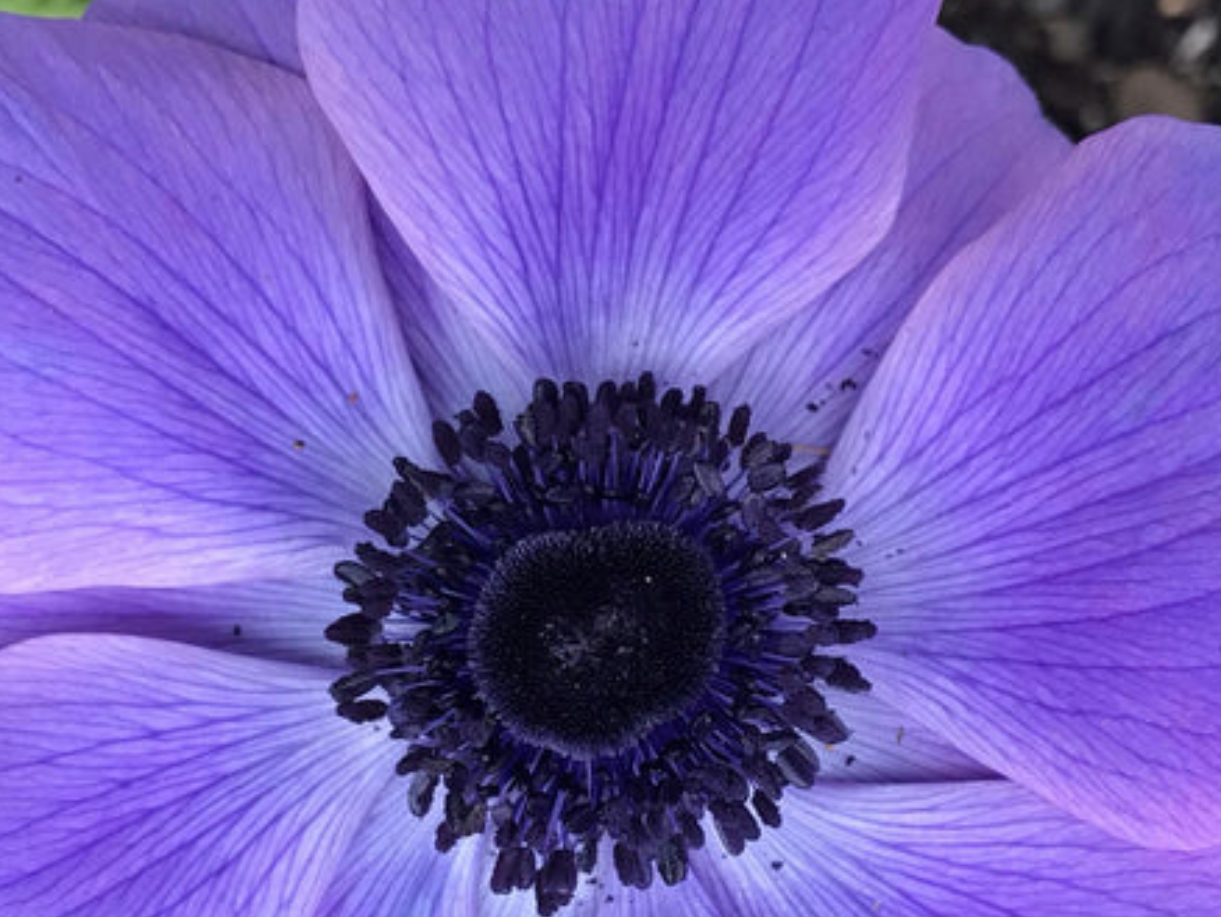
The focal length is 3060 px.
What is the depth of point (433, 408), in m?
0.143
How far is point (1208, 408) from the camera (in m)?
0.130
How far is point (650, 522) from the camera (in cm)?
14.2
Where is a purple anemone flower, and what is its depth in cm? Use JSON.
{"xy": [589, 642], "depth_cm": 13.9}
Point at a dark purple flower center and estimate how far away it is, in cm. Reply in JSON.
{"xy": [600, 631], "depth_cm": 13.9}
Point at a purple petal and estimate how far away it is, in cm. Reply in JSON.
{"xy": [1155, 489], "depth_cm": 13.2}
